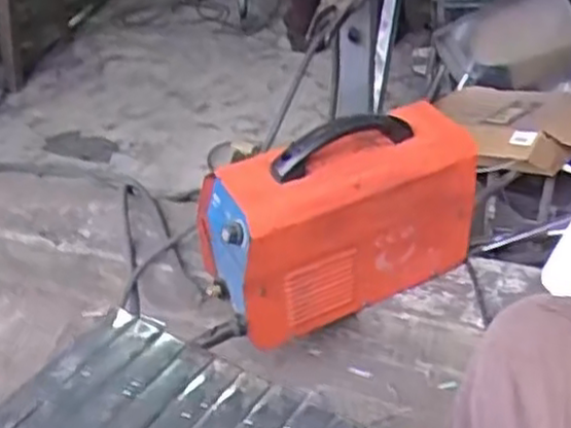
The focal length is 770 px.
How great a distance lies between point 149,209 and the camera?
1165 millimetres

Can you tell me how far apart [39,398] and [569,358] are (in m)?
0.355

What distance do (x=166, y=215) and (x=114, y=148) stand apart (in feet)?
2.833

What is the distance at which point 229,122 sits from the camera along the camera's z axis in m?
2.041

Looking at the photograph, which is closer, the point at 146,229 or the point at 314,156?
the point at 314,156

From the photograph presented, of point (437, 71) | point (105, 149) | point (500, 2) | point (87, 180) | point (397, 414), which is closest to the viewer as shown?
point (397, 414)

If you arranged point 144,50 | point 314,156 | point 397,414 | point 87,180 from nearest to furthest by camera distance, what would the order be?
point 314,156 < point 397,414 < point 87,180 < point 144,50

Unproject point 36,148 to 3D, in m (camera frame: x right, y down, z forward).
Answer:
(-0.638, -0.168, 2.005)

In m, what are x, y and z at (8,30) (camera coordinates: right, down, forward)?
(-0.737, -0.490, 2.086)

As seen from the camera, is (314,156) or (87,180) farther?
(87,180)

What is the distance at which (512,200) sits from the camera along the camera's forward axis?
165.5 cm

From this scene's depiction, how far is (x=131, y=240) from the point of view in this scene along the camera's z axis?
43.68 inches

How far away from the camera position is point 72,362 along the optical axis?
56.8 centimetres

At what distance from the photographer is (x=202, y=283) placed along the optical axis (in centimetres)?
105.4

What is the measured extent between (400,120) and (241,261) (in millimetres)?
257

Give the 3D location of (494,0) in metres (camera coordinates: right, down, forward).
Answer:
(0.433, -0.443, 1.576)

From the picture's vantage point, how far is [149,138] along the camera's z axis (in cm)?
205.9

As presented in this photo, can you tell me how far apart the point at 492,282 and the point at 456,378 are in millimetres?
138

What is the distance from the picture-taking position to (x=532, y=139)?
1.380 metres

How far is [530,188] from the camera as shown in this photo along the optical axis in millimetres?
1616

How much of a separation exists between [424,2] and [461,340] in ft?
5.274

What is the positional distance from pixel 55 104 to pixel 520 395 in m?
1.889

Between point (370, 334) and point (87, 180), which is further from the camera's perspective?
point (87, 180)
